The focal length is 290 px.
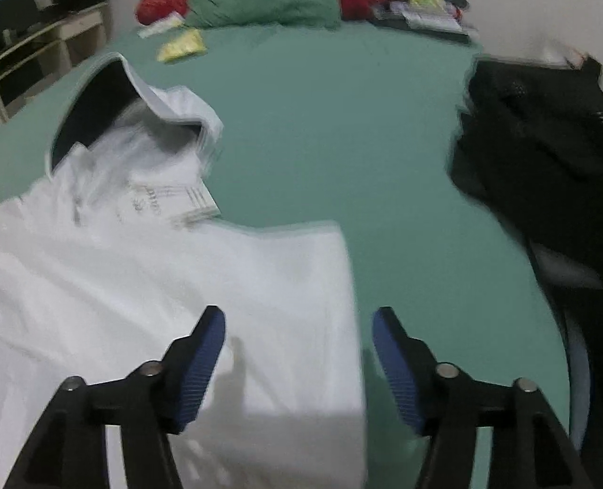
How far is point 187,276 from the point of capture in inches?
7.38

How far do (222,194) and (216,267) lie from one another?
7.4cm

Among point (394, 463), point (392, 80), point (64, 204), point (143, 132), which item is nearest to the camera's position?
point (394, 463)

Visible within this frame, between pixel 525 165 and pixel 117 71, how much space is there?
1.450 feet

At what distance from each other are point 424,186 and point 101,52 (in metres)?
1.203

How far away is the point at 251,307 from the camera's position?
0.576 ft

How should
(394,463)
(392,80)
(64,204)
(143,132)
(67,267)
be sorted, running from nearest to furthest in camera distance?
(394,463), (67,267), (64,204), (143,132), (392,80)

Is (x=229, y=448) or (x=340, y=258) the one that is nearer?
(x=229, y=448)

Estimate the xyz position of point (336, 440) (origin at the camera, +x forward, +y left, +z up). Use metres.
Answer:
(0.129, -0.019, -0.105)

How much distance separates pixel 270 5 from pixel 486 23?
1.373m

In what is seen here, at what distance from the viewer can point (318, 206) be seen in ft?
0.749

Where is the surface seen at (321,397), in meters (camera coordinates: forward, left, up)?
(0.143, -0.011, -0.084)

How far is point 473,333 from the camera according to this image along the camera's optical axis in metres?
0.160

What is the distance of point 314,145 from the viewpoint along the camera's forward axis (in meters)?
0.280

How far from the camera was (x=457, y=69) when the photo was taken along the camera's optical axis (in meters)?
0.482

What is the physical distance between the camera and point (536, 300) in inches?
6.64

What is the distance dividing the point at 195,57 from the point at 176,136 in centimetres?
35.9

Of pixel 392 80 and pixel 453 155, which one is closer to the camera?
pixel 453 155

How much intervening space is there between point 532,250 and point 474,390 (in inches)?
7.71

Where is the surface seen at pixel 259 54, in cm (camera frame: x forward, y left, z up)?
(47.9, 8.3, 37.2)

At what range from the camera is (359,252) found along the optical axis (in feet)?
0.659

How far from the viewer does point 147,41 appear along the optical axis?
27.88 inches

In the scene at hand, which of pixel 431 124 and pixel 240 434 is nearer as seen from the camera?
pixel 240 434
